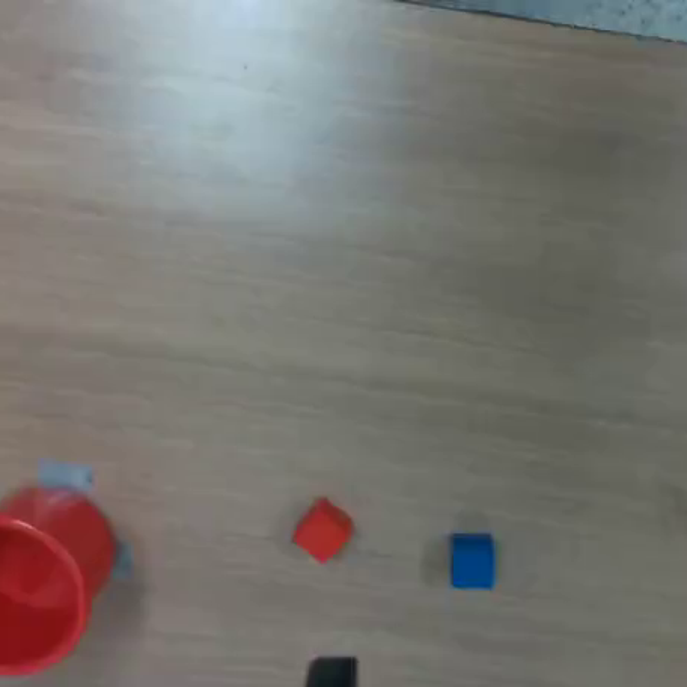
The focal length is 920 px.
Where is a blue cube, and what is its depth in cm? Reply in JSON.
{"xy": [470, 549], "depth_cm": 55.7}
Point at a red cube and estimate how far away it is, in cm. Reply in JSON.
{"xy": [324, 531], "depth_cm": 55.1}
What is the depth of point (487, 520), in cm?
57.7
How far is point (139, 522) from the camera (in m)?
0.575
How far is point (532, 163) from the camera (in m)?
0.531
